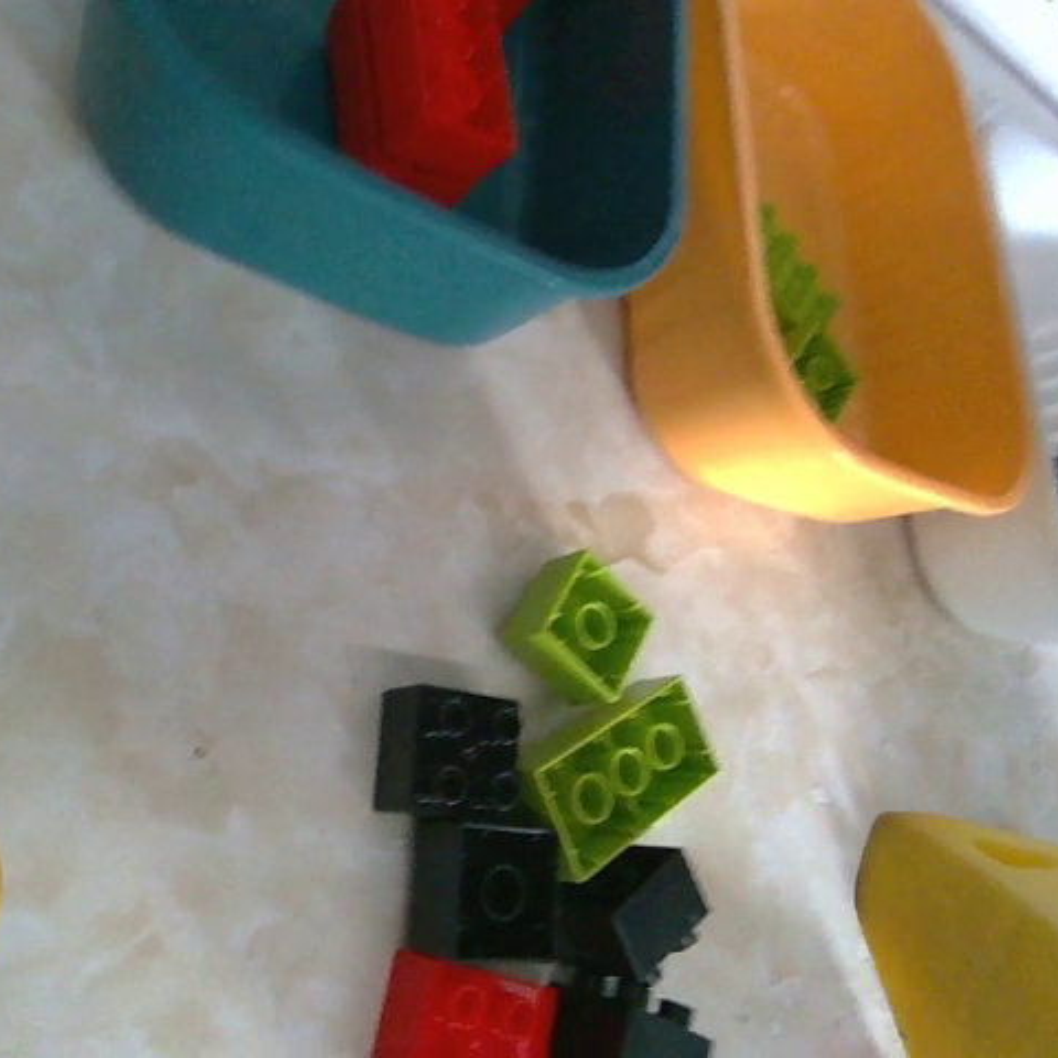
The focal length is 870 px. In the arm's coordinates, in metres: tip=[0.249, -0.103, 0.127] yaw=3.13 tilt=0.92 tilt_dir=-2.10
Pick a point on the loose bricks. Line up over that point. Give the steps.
Loose bricks: at (616, 761)
Spot straight below the gripper: (127, 829)
Error right in the picture ≈ 0.124 m
Error up in the picture ≈ 0.018 m
Picture right, in the arm's axes = (cos(yaw), sin(yaw)) = (cos(3.13), sin(3.13)) = (-1.000, 0.012)
Picture up, in the arm's axes = (-sin(yaw), cos(yaw)) = (-0.012, -1.000)
Move = error right × picture right + error up × picture up = 0.124 × (-1.000, 0.012) + 0.018 × (-0.012, -1.000) = (-0.124, -0.017) m
New position = tip + move = (0.249, -0.103) + (-0.124, -0.017) = (0.125, -0.120) m
Distance to move = √((-0.124)² + (-0.017)²) = 0.125 m
Lined up before moving (within 0.02 m)? 0.125 ≥ 0.02, so no
